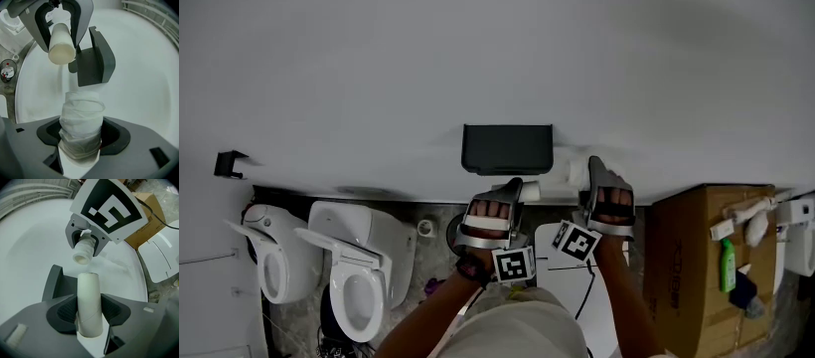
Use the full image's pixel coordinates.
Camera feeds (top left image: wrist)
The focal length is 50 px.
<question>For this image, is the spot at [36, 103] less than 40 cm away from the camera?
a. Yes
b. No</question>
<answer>a</answer>
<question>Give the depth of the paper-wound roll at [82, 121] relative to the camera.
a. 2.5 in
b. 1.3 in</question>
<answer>a</answer>
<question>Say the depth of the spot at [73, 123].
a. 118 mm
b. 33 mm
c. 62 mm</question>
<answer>c</answer>
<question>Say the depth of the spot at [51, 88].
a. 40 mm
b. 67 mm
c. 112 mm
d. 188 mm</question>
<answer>d</answer>
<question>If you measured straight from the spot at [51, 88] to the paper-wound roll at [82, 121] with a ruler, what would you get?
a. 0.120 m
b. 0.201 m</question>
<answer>b</answer>
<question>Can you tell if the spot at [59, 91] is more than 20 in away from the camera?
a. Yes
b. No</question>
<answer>b</answer>
